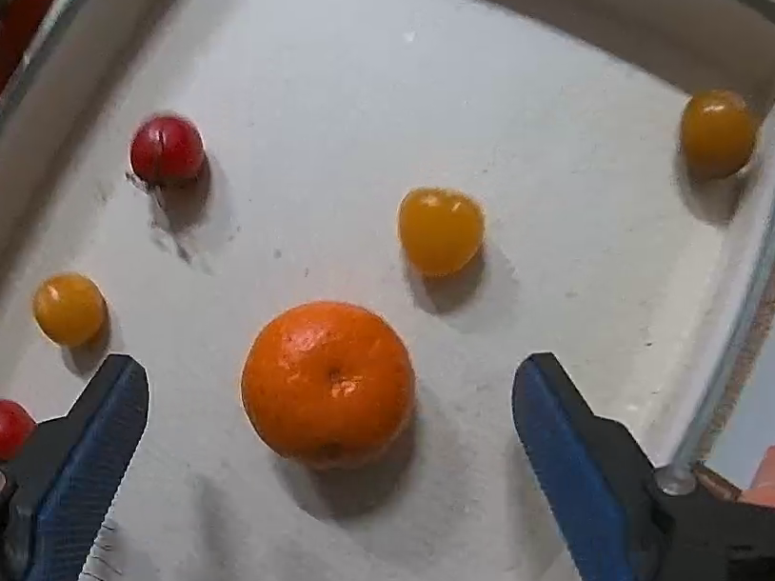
Operator: Which vertical direction in the frame gets the mandarin at (329,386) over to the tray at (518,53)?
[1] up [2] down
Robot: [1]
Operator: Across the image, toward the mandarin at (329,386), which way does the tray at (518,53) need to go? Left or right?
[1] right [2] left
Robot: [2]
Operator: Can you confirm whether the mandarin at (329,386) is wider than 0.016 metres?
[1] Yes [2] No
Robot: [1]
